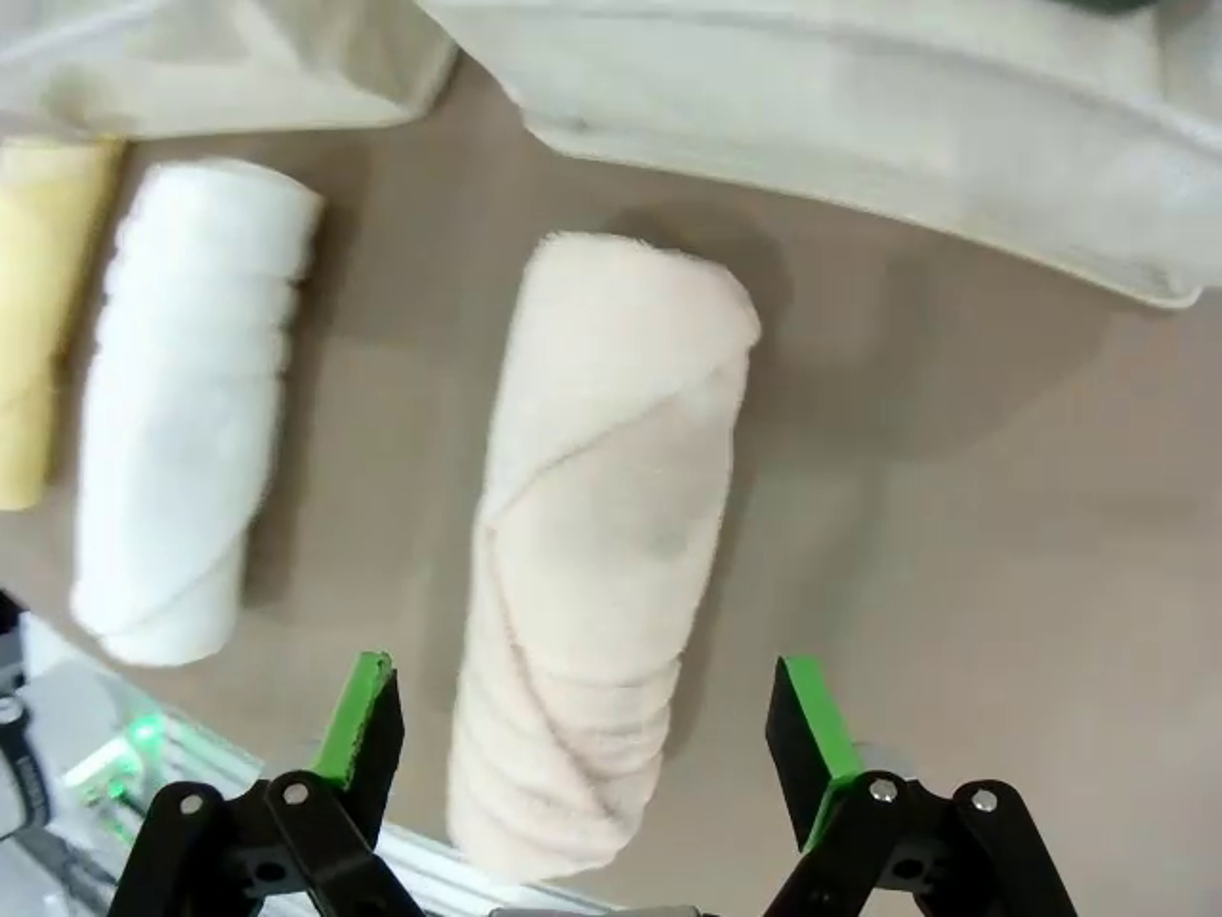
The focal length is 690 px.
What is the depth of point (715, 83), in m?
0.169
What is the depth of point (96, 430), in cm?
23.0
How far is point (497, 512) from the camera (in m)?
0.209
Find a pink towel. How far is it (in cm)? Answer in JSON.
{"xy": [602, 575], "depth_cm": 19.9}
